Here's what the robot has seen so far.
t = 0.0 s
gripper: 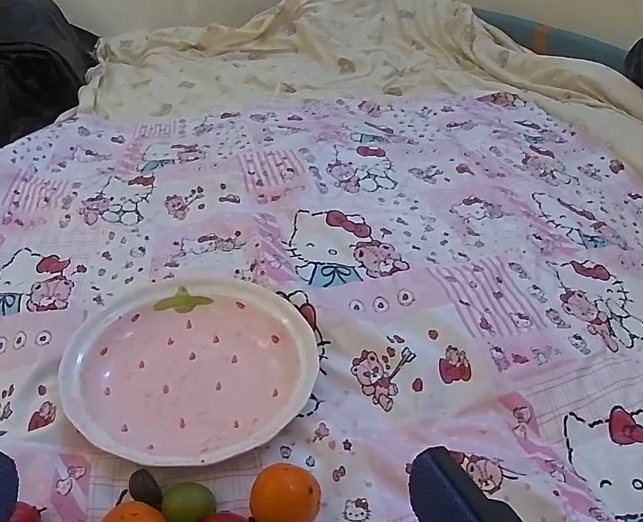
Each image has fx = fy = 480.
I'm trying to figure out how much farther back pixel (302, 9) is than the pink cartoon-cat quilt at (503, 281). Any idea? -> 94.2 cm.
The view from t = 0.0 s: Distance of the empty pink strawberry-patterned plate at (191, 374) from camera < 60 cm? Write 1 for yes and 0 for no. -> 1
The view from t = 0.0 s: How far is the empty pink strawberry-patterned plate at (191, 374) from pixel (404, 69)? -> 110.4 cm.
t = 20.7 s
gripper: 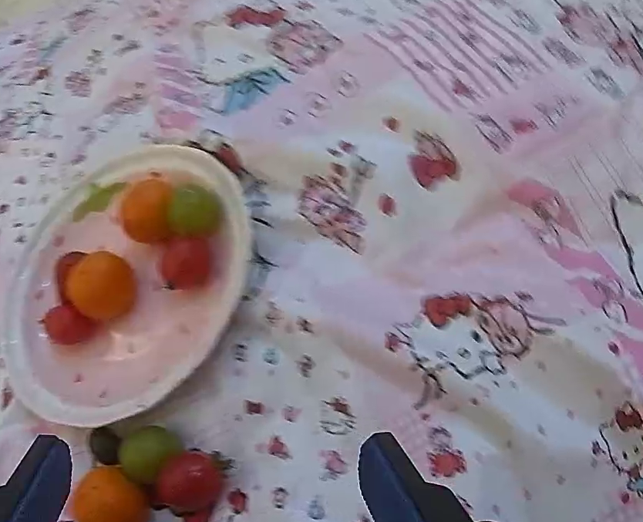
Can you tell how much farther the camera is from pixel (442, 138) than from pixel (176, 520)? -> 4.2 cm.
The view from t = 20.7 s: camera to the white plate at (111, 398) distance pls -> 25.0 cm.
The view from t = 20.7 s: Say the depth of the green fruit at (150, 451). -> 21.3 cm.
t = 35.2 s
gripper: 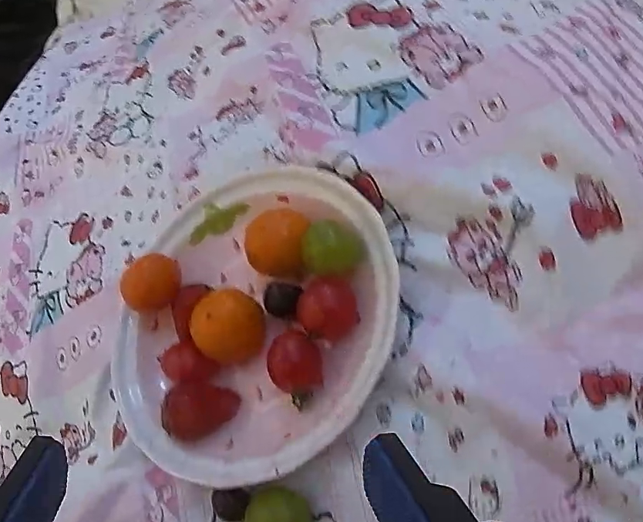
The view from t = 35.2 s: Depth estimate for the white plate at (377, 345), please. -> 22.9 cm.
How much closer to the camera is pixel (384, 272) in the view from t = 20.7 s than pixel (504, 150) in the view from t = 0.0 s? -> 48.7 cm.
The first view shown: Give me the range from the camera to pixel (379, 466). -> 28.1 cm.
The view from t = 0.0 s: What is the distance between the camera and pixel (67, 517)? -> 23.7 cm.
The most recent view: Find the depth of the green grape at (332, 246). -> 25.6 cm.
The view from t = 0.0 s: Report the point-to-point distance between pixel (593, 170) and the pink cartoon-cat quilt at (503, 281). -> 43.3 cm.
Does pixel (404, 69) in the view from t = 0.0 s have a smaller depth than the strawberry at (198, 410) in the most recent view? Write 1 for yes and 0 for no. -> 0
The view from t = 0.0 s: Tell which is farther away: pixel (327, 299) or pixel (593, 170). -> Pixel (593, 170).
